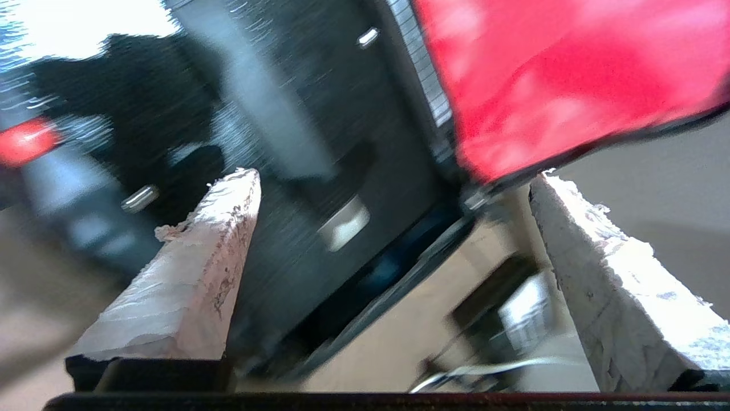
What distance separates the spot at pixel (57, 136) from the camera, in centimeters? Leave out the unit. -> 15.6
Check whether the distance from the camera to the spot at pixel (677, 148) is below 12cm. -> No.
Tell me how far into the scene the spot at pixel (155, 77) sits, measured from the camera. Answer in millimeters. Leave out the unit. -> 168
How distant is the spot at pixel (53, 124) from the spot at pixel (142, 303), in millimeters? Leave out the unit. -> 129
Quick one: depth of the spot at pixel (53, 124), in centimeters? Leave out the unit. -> 15.4
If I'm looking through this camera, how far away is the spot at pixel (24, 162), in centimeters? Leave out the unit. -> 15.2
